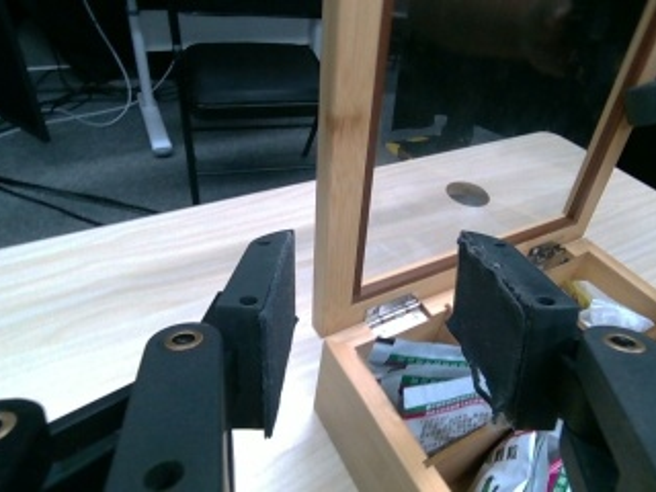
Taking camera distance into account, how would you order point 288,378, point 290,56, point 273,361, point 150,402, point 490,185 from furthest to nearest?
point 290,56 > point 288,378 > point 490,185 > point 273,361 > point 150,402

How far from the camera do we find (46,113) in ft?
5.936

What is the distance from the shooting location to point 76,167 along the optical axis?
1.553 metres

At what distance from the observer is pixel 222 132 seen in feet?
6.025

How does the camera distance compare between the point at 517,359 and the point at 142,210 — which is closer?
the point at 517,359

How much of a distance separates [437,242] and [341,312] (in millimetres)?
76

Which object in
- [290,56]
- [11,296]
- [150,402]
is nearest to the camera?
[150,402]

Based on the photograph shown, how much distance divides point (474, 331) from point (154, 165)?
1.679m

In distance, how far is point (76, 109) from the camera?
6.100 ft

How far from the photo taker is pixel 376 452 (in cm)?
21.7

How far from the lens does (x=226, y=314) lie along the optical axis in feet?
0.247

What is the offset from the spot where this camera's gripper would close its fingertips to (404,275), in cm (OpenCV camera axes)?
(3.3, 1.0, 14.8)

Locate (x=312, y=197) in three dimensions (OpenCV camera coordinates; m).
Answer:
(-0.016, -0.050, 0.468)

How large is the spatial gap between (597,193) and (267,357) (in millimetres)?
321

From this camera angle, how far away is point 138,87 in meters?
2.024

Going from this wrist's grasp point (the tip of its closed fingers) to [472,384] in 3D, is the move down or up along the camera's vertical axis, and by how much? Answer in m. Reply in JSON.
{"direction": "down", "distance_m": 0.060}

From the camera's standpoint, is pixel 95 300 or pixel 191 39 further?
pixel 191 39

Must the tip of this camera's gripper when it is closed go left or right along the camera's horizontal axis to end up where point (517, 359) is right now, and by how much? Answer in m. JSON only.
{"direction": "right", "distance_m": 0.019}

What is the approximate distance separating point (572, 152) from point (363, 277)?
17.6 cm

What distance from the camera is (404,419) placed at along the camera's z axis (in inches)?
8.34

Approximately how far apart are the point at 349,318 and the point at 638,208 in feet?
1.479

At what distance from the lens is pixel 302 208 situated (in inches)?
17.87

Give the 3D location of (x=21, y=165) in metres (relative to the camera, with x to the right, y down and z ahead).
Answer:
(-1.044, -0.276, 1.536)

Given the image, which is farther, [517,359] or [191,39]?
[191,39]

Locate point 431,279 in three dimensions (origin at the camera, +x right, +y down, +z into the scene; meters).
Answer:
(0.063, 0.021, 0.269)

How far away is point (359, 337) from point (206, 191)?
135.9 centimetres

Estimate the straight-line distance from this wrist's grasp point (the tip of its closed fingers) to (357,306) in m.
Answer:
0.136
